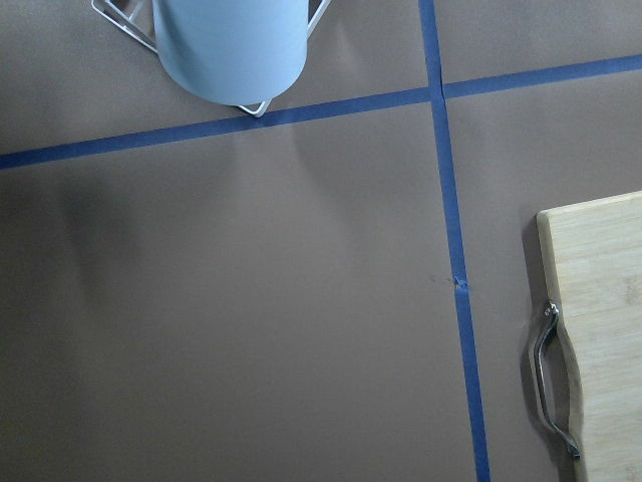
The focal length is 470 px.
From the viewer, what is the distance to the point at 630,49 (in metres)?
0.313

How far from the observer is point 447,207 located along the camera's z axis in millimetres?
326

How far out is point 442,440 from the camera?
0.338 m

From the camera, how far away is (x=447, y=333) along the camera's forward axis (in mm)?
332

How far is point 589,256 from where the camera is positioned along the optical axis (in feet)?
1.023

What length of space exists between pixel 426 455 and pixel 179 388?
0.610ft

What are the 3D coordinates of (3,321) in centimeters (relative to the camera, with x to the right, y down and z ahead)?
(-22.8, 5.6, 33.2)

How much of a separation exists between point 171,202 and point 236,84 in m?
0.137

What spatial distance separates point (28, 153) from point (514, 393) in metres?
0.383

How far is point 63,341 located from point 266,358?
5.74 inches

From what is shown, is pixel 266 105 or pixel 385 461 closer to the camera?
pixel 266 105

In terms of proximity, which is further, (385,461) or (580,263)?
(385,461)

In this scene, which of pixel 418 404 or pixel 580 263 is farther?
pixel 418 404

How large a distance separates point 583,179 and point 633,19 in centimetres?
11.1

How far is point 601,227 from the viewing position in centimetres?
31.0

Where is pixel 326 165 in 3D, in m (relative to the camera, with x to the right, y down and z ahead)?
(0.004, -0.054, 0.323)

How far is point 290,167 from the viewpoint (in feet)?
1.060

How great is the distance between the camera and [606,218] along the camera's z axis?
0.309 m

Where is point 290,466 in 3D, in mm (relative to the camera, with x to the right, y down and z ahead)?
(-22, 163, 340)

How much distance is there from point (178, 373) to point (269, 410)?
7.1 centimetres

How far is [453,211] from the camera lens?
1.070 feet
